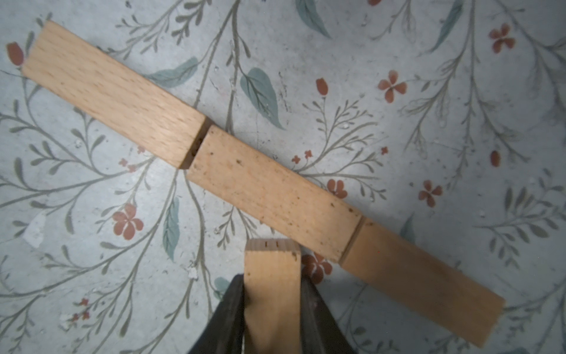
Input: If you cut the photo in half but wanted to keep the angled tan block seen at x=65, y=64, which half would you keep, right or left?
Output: left
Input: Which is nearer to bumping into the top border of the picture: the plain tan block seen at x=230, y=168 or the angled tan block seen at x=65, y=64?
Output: the angled tan block
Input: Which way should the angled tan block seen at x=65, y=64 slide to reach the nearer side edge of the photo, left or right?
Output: left
